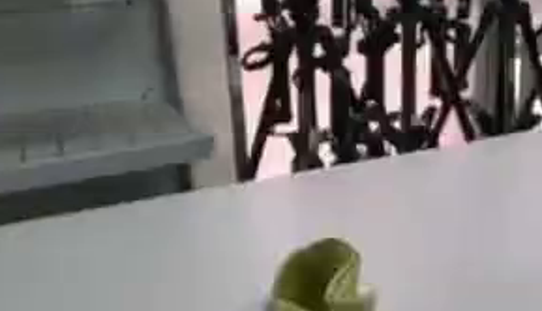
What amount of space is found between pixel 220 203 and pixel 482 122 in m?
1.159

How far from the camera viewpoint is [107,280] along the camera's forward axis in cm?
43.7

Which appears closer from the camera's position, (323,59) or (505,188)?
(505,188)

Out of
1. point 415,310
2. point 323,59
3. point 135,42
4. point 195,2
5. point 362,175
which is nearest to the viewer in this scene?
point 415,310

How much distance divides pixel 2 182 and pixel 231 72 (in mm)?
387

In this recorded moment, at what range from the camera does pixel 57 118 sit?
1230 millimetres

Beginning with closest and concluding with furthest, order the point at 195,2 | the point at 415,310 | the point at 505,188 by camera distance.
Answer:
the point at 415,310
the point at 505,188
the point at 195,2

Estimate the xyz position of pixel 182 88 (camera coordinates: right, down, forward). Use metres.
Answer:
(-0.190, -0.141, 1.381)

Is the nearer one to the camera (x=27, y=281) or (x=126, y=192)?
(x=27, y=281)

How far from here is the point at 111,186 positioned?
134.8cm

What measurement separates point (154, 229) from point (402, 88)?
92.8 centimetres

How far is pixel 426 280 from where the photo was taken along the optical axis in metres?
0.401

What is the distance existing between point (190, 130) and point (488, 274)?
771 millimetres

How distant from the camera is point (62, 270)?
1.498 ft

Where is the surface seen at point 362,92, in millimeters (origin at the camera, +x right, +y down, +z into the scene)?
(197, -131, 1330)

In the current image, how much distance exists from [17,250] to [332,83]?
0.764 metres

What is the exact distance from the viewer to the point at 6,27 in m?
1.248

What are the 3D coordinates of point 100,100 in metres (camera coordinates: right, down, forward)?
(-0.358, -0.113, 1.343)

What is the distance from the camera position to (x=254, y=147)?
1.412 m

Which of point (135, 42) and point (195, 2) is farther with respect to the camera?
point (135, 42)

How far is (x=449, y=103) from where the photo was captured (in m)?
1.588

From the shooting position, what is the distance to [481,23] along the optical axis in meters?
1.485

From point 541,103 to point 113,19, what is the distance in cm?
97.7
